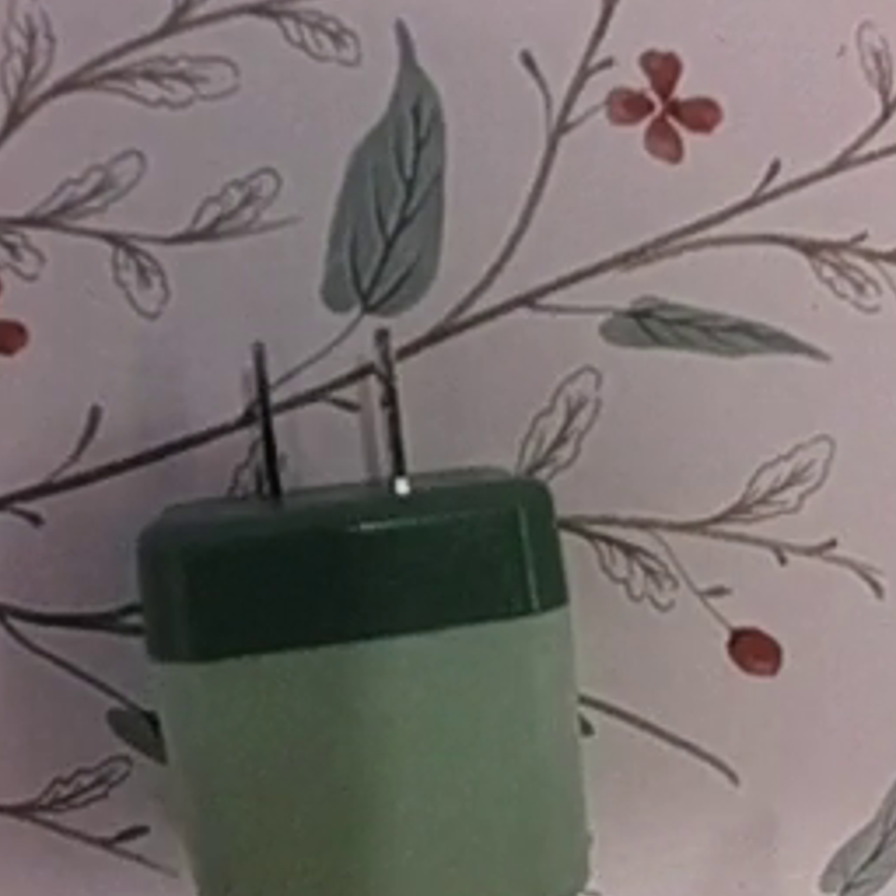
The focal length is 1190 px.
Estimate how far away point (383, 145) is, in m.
0.138
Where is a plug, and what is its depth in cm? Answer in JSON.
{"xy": [372, 708], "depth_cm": 10.7}
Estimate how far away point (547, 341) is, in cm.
14.1
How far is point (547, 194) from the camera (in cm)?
14.2
